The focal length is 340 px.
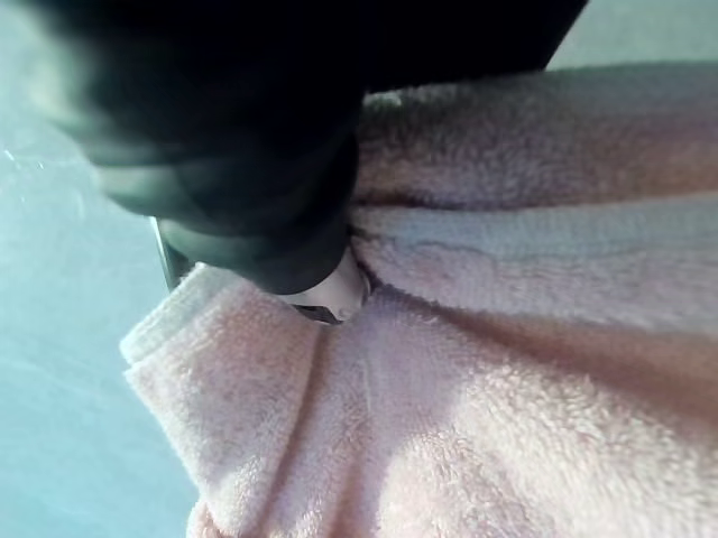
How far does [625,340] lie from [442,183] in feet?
0.20

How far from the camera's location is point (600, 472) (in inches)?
3.24

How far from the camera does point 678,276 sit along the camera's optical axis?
0.264 feet

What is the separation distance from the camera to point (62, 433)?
8.82 inches

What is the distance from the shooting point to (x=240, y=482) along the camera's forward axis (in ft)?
0.32

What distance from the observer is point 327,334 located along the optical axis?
0.10 meters

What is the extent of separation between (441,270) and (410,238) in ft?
0.04

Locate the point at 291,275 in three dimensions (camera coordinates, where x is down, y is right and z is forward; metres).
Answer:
(-0.001, -0.013, 0.074)

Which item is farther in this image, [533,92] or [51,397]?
[51,397]

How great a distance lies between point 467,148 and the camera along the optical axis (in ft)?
0.28

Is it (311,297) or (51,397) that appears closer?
(311,297)

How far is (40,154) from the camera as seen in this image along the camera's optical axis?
21.1 cm

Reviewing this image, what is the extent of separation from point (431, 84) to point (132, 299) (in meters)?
0.20

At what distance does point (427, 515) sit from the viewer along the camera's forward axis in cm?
9.5

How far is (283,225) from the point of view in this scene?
0.206ft

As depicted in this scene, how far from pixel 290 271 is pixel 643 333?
90 millimetres

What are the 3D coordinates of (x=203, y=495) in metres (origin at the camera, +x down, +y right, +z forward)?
(0.063, -0.042, 0.099)

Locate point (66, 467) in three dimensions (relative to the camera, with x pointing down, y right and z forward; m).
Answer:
(0.126, -0.189, 0.225)

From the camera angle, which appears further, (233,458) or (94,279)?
(94,279)

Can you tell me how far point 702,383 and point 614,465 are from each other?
0.098ft

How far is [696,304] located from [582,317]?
2.5 centimetres
